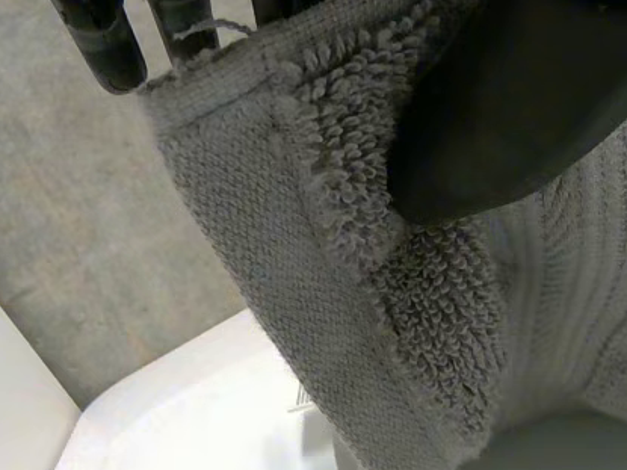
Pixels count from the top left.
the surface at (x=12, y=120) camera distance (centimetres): 62.6
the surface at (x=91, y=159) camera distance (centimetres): 64.3
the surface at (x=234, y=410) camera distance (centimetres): 49.7
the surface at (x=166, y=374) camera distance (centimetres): 63.7
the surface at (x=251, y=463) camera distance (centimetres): 42.1
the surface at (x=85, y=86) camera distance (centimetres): 62.7
